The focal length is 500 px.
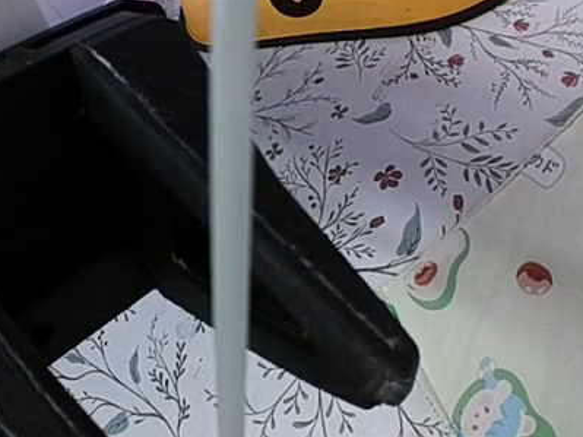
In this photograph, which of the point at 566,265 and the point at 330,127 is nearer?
the point at 566,265

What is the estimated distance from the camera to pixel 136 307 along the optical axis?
35.8 cm

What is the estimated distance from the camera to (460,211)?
266mm

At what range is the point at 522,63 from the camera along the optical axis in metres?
0.282

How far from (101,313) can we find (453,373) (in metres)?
0.169

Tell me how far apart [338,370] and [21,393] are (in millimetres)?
46

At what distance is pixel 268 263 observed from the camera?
7.0 cm

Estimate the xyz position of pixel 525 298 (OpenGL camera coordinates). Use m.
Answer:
(0.111, -0.037, -0.216)

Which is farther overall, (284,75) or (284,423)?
(284,75)

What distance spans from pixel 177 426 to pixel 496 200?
23.2cm

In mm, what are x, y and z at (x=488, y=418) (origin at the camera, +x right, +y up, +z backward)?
(91, -88, -201)

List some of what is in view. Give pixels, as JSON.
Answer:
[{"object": "thin white pole", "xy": [228, 170]}]

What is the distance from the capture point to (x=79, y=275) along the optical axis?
0.350 feet

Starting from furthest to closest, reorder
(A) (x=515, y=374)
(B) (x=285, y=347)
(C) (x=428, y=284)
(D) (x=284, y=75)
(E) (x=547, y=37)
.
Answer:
(D) (x=284, y=75)
(E) (x=547, y=37)
(C) (x=428, y=284)
(A) (x=515, y=374)
(B) (x=285, y=347)

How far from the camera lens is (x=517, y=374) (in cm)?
20.3

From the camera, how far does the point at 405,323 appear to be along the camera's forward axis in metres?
0.250

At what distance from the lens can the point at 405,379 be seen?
0.066 metres

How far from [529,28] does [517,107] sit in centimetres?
6.5
